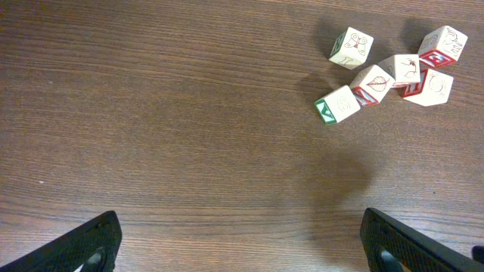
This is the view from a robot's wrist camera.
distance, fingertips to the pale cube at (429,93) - 0.277 metres.
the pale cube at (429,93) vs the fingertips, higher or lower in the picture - Higher.
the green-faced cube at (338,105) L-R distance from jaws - Right by 0.101 metres.
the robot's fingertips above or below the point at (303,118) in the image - Below.
